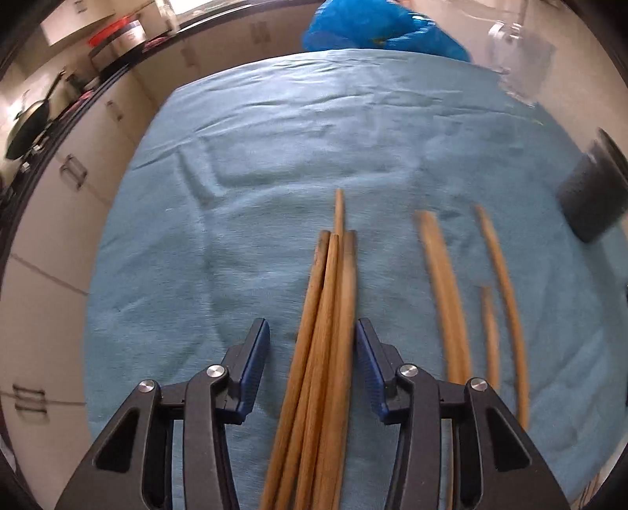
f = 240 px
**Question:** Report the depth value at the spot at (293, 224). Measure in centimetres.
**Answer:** 15.7

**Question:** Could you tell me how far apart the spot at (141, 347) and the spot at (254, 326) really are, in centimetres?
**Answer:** 9.8

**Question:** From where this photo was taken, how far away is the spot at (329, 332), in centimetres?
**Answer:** 12.2

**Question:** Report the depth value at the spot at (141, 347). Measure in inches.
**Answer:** 5.2

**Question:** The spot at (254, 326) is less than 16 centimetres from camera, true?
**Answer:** yes

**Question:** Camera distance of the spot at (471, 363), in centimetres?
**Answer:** 11.0

